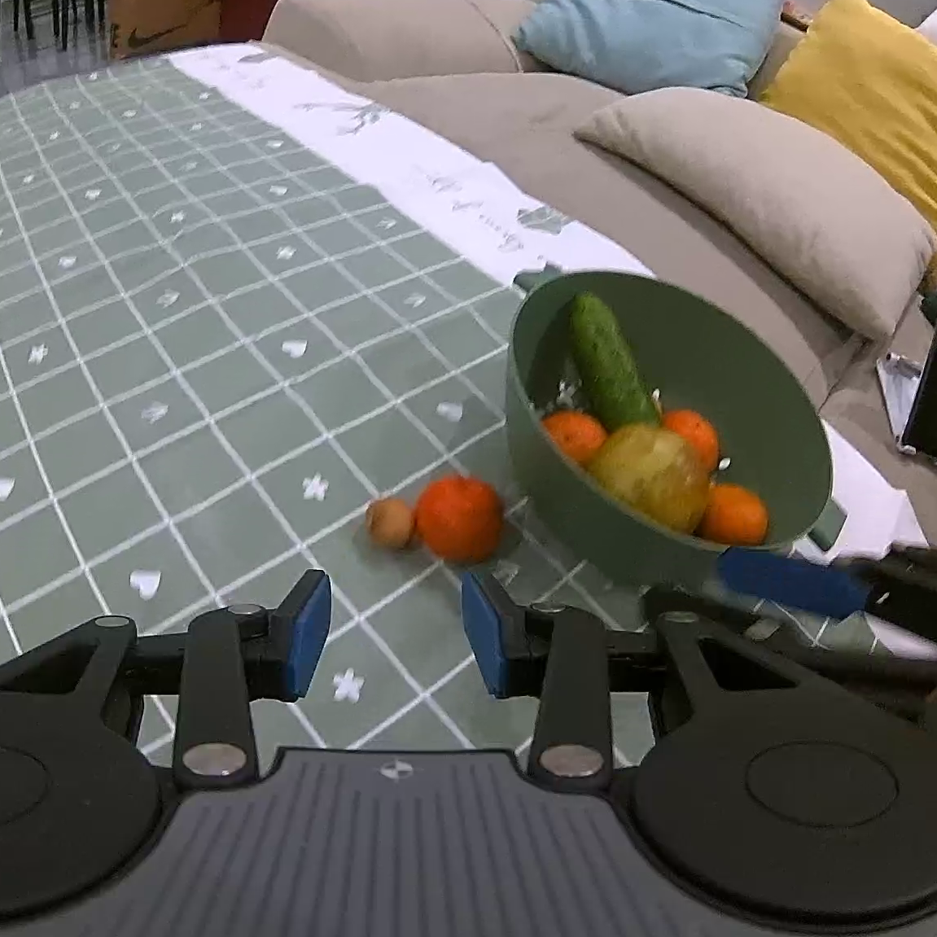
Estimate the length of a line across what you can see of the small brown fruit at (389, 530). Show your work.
Real size ≈ 2.5 cm
Edge pixels: (389, 497), (389, 550)
Apparent size = 550 - 497 = 53 px
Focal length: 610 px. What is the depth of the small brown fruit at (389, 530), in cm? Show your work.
Depth = focal length * real size / apparent size = 610 * 2.5 / 53 = 28.8 cm
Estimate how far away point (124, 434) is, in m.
0.32
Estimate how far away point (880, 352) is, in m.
0.50
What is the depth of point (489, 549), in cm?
28.2
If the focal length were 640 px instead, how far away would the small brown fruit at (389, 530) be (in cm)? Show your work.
Depth = focal length * real size / apparent size = 640 * 2.5 / 53 = 30.2 cm
